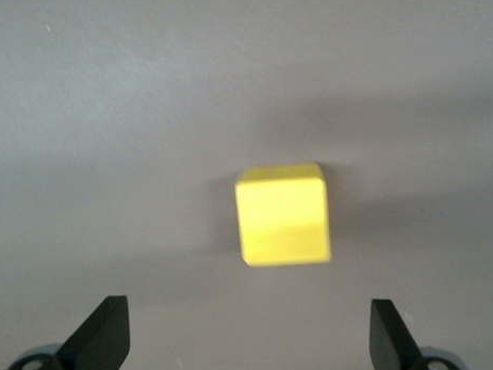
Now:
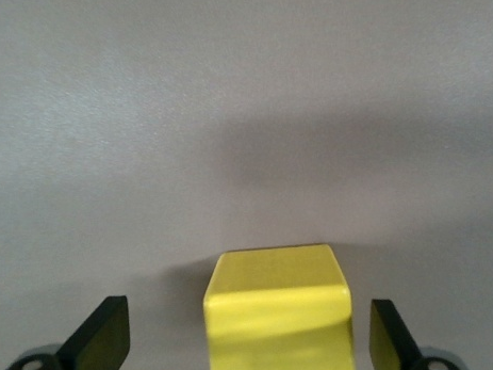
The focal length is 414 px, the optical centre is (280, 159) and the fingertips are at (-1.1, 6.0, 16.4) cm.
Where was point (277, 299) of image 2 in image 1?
[280, 184]
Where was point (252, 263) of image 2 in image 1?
[266, 169]
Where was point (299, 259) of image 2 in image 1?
[296, 168]
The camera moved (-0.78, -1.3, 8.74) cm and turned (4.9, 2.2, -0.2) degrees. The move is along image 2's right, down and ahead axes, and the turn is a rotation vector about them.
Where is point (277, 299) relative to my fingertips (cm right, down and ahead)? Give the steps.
In image 1: (280, 184)
Lens distortion: small
Without the rotation = (280, 184) rotated by (-4.9, -2.2, 0.2) degrees = (264, 220)
Parallax in y = 220 - 299 = -79 px
Pixels from centre = 220 - 159 = 61 px
Depth = (focal length * move down - pixels from centre * move ahead) / parallax = (414 * (-1.3) - 61 * 8.74) / (-79) = (-538.2 - 533.14) / (-79) = -1071.34 / (-79) = 13.6 cm
Right of the camera = (x - centre x) * depth / focal length = (277 - 280) * 13.6 / 414 = -0.1 cm
Down from the camera = (y - centre y) * depth / focal length = (299 - 159) * 13.6 / 414 = 4.6 cm
Offset = (right, down, depth) - fingertips = (-0.1, 4.6, 13.6) - (-1.1, 6.0, 16.4) = (1.0, -1.4, -2.8) cm
Is that point where the fingertips would close? maybe
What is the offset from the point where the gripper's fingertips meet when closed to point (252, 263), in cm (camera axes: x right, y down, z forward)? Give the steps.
In image 1: (266, 169)
Lens distortion: small
Without the rotation = (266, 169) rotated by (-4.9, -2.2, 0.2) degrees = (250, 205)
Parallax in y = 205 - 263 = -58 px
Pixels from centre = 205 - 159 = 46 px
Depth = (focal length * move down - pixels from centre * move ahead) / parallax = (414 * (-1.3) - 46 * 8.74) / (-58) = (-538.2 - 402.04) / (-58) = -940.24 / (-58) = 16.2 cm
Right of the camera = (x - centre x) * depth / focal length = (252 - 280) * 16.2 / 414 = -1.1 cm
Down from the camera = (y - centre y) * depth / focal length = (263 - 159) * 16.2 / 414 = 4.1 cm
Offset = (right, down, depth) - fingertips = (-1.1, 4.1, 16.2) - (-1.1, 6.0, 16.4) = (0.0, -1.9, -0.2) cm
Is that point where the fingertips would close? no
